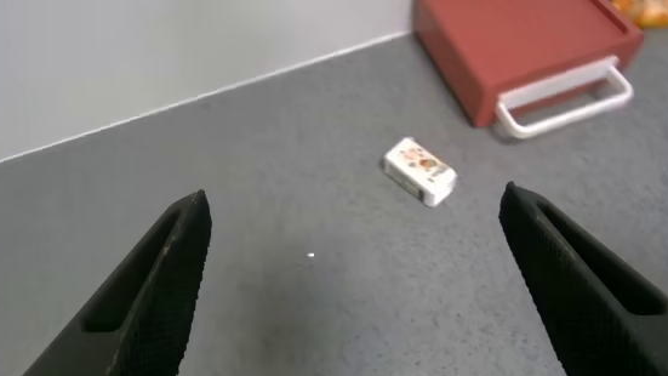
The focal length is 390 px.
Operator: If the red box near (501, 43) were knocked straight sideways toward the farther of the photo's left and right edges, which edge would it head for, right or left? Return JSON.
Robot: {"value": "left"}
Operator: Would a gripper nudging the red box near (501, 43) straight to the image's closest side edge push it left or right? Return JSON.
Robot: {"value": "right"}
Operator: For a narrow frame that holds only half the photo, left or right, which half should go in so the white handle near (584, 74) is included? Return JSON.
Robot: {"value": "right"}
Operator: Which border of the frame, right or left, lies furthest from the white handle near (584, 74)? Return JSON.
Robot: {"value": "left"}
